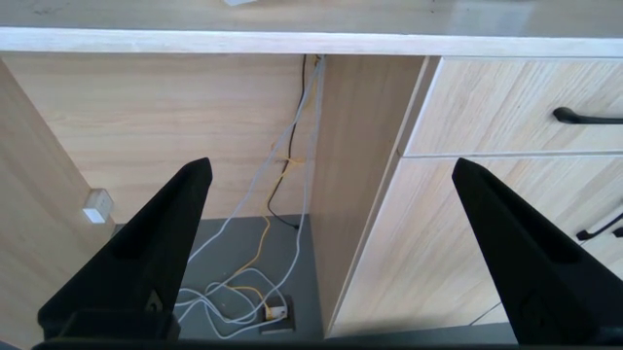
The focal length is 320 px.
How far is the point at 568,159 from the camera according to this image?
0.416 m

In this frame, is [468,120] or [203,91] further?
[203,91]

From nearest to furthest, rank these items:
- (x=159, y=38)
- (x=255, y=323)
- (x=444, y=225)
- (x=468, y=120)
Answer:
1. (x=159, y=38)
2. (x=468, y=120)
3. (x=444, y=225)
4. (x=255, y=323)

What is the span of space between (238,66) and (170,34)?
23.78 inches

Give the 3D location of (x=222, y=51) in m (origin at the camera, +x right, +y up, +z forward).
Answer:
(-0.068, 0.103, 0.244)

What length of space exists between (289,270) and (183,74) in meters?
0.722

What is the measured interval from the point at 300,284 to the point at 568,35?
39.44 inches

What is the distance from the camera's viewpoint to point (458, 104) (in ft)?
1.067

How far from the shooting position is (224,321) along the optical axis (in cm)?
104.6

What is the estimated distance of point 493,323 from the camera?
954 mm

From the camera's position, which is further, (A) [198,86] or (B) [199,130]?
(B) [199,130]

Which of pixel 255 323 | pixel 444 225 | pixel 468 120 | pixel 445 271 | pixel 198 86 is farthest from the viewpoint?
pixel 255 323

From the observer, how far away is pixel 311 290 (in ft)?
3.654

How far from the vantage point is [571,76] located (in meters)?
0.313

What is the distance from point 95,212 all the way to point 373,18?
1.079 meters

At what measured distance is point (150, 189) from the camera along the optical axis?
3.618 ft

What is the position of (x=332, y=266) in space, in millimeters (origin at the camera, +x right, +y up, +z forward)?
(51, -203, 797)

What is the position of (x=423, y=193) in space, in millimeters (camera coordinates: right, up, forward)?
(152, -12, 438)

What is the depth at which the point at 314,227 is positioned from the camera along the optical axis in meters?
1.113

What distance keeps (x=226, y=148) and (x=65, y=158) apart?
460mm

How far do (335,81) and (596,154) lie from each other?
0.457m

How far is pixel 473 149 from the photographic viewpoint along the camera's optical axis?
0.380 m
